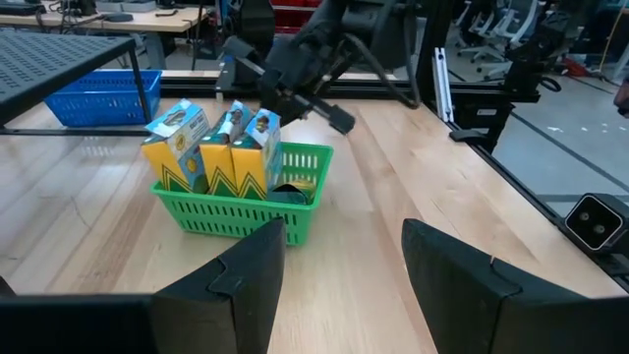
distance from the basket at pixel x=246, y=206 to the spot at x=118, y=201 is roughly 18.0 centimeters
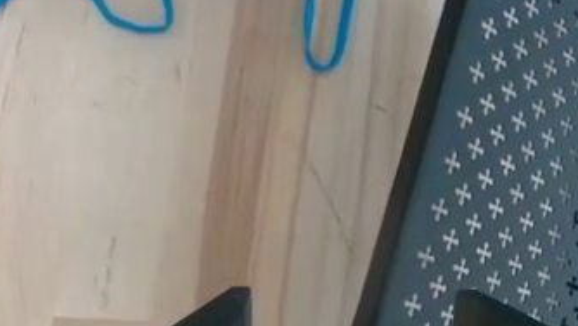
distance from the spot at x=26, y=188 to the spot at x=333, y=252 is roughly 16.1 centimeters
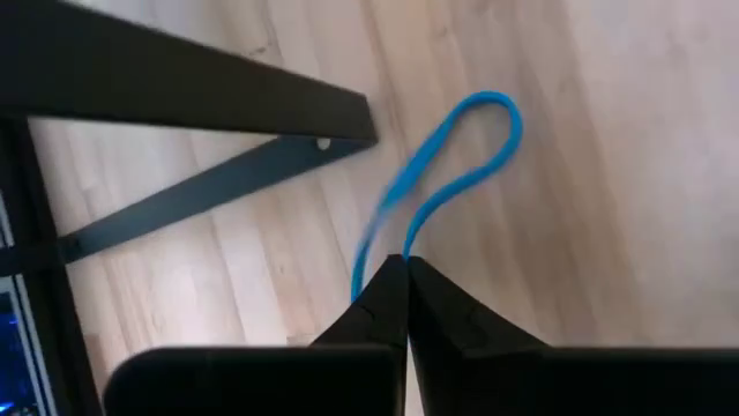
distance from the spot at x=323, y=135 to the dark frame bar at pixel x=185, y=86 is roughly 3.7 centimeters
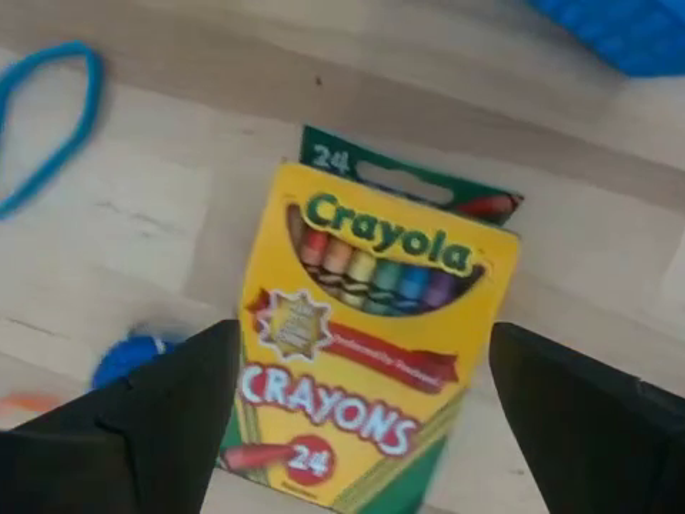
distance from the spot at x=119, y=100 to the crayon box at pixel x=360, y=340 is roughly 11.7 centimeters
